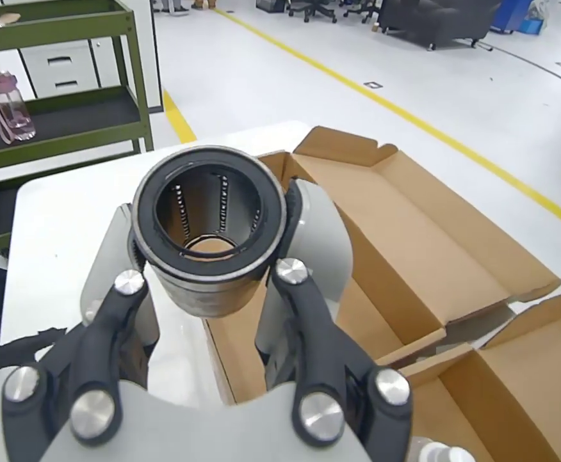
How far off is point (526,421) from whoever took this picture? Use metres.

0.281 metres

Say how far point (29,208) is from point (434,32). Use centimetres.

371.3 centimetres

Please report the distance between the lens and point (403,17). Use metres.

3.178 metres

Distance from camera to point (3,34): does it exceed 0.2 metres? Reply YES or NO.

YES

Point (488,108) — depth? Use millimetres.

2308 millimetres

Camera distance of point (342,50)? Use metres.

2.909 metres

